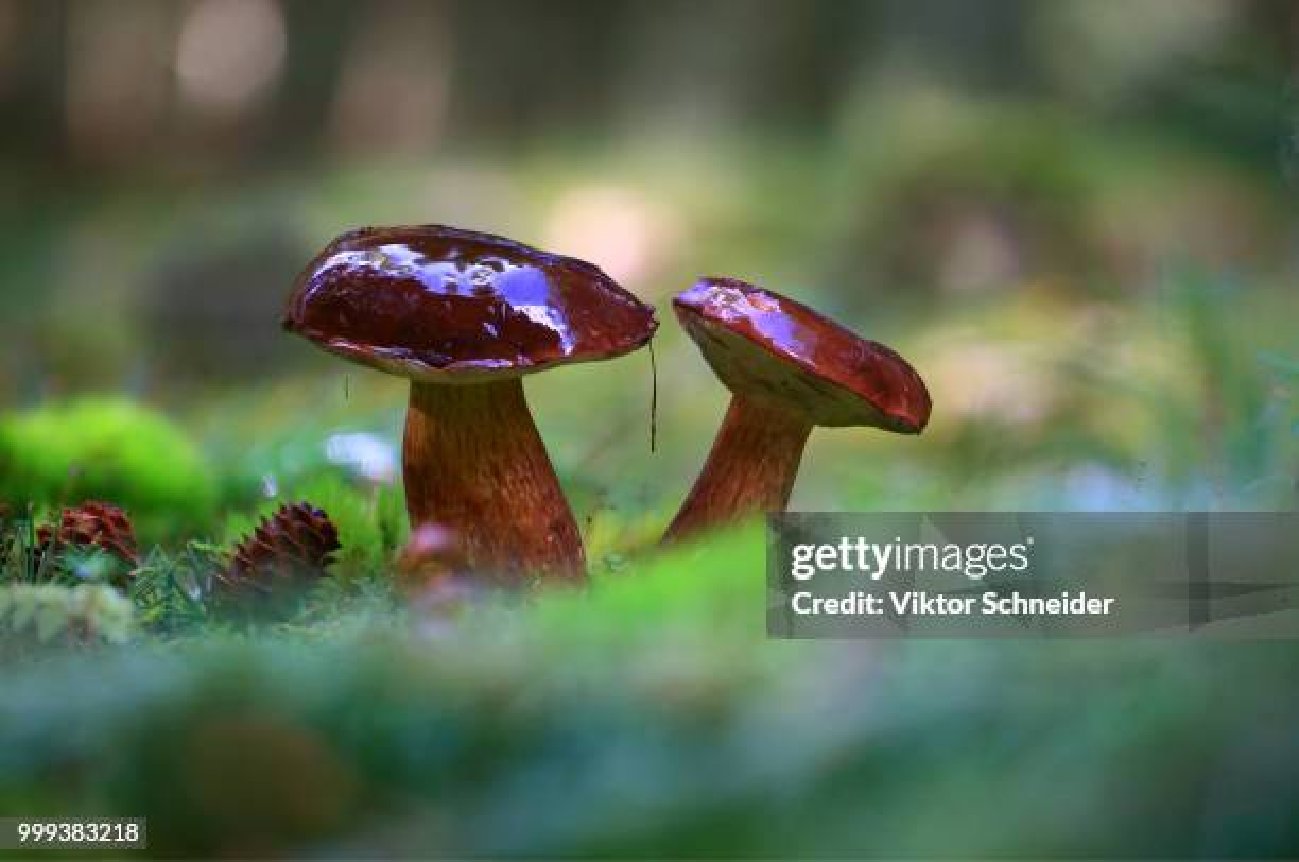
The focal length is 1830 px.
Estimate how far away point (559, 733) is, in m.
0.257
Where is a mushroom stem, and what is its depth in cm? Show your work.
Pixel: (487, 478)
Edge pixels: (419, 383), (557, 576)
Size in the image = sqrt((557 - 419)^2 + (576 - 383)^2) = 237 px
True size ≈ 5.3 cm
Depth = focal length * true size / size in the image = 1830 * 5.3 / 237 = 40.9 cm
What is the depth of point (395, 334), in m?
0.364
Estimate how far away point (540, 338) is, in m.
0.366
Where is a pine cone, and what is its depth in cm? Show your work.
Pixel: (281, 555)
Edge pixels: (217, 593), (330, 521)
Size in the image = sqrt((330 - 217)^2 + (593 - 521)^2) = 134 px
True size ≈ 3.0 cm
Depth = focal length * true size / size in the image = 1830 * 3.0 / 134 = 41.0 cm
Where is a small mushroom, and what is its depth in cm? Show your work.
Pixel: (472, 370)
Edge pixels: (400, 230), (569, 574)
Size in the image = sqrt((569 - 400)^2 + (574 - 230)^2) = 383 px
True size ≈ 7.9 cm
Depth = focal length * true size / size in the image = 1830 * 7.9 / 383 = 37.7 cm
